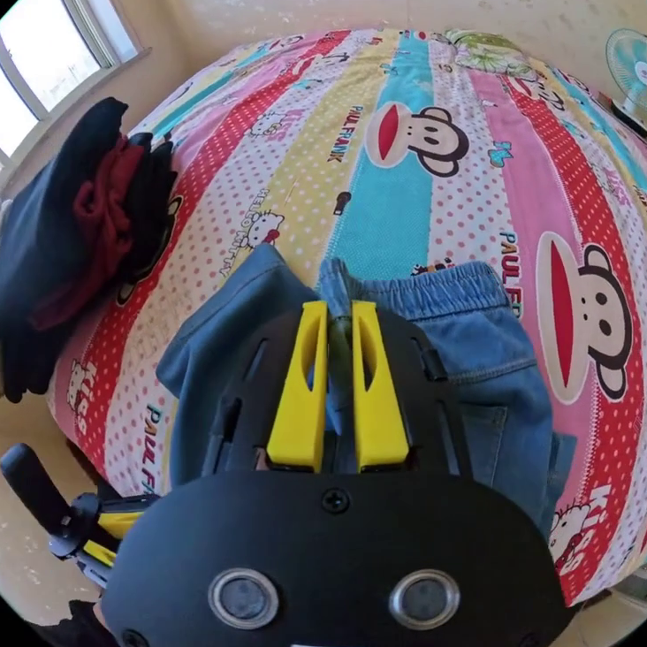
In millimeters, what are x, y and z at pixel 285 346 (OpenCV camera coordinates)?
(-14, 8, 93)

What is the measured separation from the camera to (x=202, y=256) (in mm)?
301

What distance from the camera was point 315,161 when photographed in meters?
0.327

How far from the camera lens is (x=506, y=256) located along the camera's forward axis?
0.782 ft

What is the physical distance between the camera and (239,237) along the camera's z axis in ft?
0.984

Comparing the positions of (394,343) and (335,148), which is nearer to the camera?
(394,343)

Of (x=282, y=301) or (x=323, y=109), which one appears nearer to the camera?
(x=282, y=301)

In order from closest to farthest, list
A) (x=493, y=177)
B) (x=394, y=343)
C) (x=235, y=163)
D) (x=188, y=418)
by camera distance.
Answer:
(x=394, y=343) < (x=188, y=418) < (x=493, y=177) < (x=235, y=163)

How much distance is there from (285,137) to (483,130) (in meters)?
0.370

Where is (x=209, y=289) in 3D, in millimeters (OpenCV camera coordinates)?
(-138, -40, 282)

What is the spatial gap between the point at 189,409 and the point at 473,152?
511 millimetres

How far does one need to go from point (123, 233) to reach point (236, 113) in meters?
0.403

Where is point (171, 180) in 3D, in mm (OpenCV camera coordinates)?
(-311, -282, 397)

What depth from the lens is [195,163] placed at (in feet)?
1.274

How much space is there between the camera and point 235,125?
40.5 cm

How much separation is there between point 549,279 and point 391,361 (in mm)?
283

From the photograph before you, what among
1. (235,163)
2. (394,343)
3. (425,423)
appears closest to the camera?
(425,423)

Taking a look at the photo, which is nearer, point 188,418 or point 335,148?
point 188,418

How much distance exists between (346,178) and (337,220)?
7.8 centimetres

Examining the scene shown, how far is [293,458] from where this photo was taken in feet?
0.199

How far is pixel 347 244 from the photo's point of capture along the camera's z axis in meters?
0.273

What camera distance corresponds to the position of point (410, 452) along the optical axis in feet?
0.202

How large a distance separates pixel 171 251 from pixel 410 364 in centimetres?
36.8
